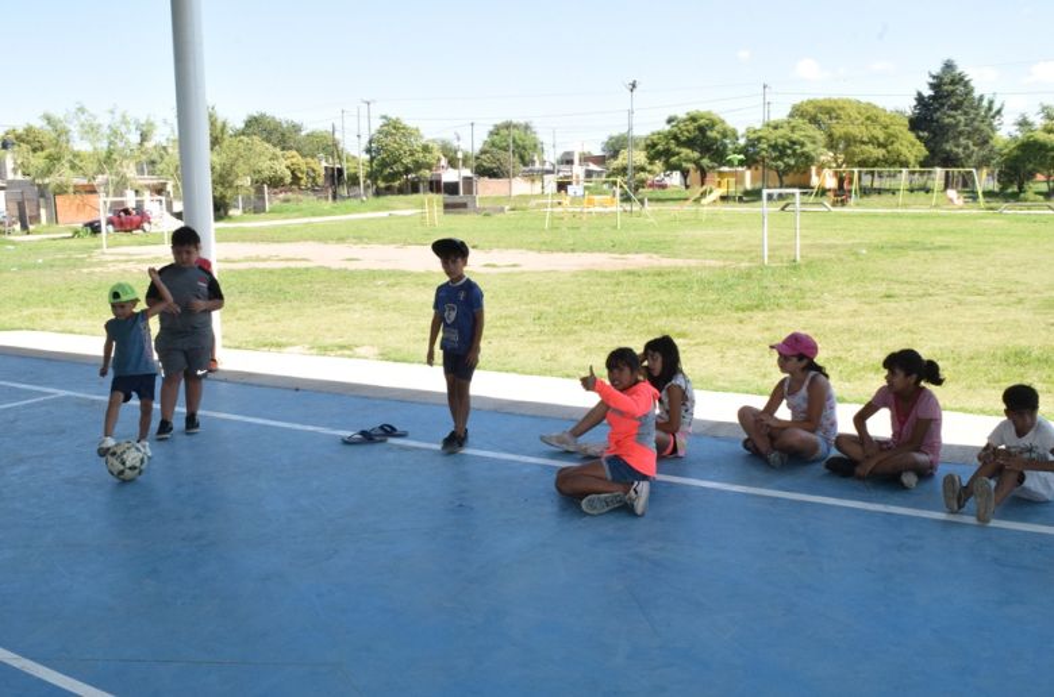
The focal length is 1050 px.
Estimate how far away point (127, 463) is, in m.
6.766
